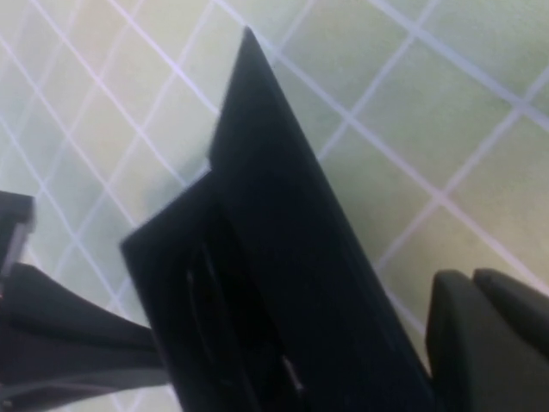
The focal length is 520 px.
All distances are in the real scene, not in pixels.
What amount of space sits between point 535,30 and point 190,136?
0.174 metres

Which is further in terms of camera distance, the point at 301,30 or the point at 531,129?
the point at 301,30

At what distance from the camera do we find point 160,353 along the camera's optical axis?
229 millimetres

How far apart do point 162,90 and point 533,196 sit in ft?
0.682

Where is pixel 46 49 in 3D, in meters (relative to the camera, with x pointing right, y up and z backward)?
(-0.164, 0.113, -0.382)

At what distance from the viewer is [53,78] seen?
1.227 feet

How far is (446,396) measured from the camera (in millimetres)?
104

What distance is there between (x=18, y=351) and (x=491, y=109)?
20.4 centimetres

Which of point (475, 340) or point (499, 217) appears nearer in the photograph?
point (475, 340)

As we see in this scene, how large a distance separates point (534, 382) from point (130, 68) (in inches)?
12.10

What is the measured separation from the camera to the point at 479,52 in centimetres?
20.6

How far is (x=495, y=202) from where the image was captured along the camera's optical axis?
19.8cm

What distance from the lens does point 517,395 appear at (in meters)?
0.060

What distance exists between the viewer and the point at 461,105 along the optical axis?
0.683 ft

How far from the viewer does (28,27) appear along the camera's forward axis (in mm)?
400

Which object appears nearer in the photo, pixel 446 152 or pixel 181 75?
pixel 446 152

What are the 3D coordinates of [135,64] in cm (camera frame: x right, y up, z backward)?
(-8.5, 8.7, -32.4)

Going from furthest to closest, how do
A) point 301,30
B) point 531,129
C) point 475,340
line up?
point 301,30, point 531,129, point 475,340

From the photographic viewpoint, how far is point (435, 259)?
0.689 ft

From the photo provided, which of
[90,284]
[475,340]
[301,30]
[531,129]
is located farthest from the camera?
[90,284]

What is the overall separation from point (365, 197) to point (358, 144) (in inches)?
0.95

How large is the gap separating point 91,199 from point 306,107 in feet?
0.543

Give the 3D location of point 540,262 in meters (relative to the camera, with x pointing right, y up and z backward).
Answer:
(0.095, -0.020, -0.188)
